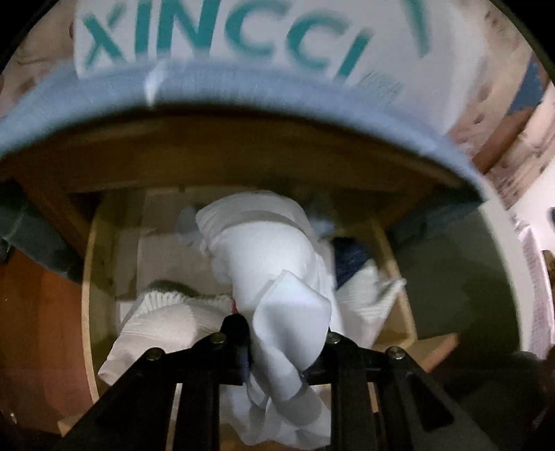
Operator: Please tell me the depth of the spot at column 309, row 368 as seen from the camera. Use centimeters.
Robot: 7.2 cm
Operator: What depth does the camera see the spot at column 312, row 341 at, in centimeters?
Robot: 7.7 cm
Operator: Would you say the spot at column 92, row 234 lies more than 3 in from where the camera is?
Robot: Yes
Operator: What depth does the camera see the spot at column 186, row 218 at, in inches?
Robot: 10.8 in
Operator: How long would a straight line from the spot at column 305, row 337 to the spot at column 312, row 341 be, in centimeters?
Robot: 0.3 cm
